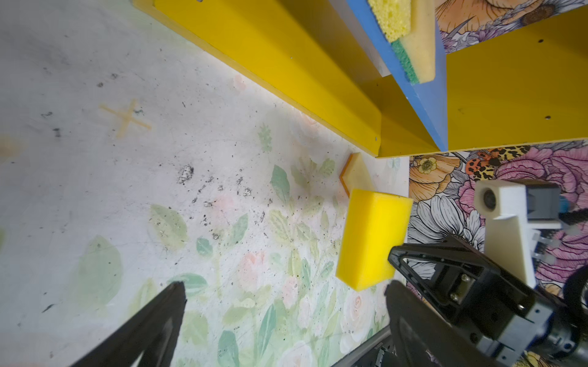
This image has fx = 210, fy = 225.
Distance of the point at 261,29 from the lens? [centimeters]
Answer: 25 cm
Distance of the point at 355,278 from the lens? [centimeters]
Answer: 18 cm
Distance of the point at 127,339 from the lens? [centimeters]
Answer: 6 cm
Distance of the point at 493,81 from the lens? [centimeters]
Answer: 38 cm
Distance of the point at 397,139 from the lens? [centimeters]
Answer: 48 cm
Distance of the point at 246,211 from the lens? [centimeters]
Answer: 24 cm
